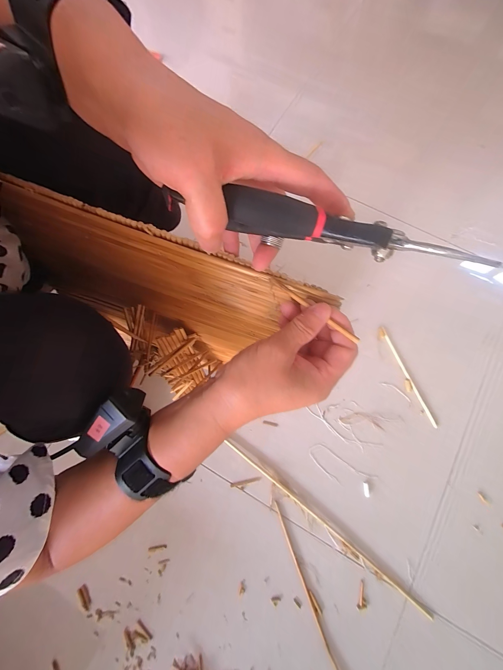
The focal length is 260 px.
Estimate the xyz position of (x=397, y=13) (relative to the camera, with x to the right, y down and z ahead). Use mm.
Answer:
(765, -1684, 1338)

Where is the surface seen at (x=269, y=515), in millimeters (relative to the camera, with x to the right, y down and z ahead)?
(38, 378, 534)

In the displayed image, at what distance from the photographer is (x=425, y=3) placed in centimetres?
126.5

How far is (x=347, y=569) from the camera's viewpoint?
504mm

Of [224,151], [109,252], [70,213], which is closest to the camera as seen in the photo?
[224,151]

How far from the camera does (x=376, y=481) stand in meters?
0.55

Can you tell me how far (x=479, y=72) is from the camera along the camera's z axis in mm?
1413

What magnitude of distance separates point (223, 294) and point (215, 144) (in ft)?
0.50

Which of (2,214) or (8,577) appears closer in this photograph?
(8,577)

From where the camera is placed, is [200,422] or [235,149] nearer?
[235,149]

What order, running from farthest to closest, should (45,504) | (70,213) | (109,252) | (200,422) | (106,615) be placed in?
(106,615)
(109,252)
(70,213)
(45,504)
(200,422)

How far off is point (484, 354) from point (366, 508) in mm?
450

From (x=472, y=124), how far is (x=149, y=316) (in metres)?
2.34

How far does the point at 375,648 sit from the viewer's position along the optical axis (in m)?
0.48

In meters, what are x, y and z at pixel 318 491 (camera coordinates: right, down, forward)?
(0.141, 0.331, 0.541)

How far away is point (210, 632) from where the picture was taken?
47.7cm

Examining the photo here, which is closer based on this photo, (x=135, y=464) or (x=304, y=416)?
(x=135, y=464)

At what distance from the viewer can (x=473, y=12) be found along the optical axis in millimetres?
1235

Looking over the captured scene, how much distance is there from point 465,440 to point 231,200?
28.25 inches

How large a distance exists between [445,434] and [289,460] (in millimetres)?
352

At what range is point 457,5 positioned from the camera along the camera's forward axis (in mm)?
1227

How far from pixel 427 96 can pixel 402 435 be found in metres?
2.17

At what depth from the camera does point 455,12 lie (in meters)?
1.25
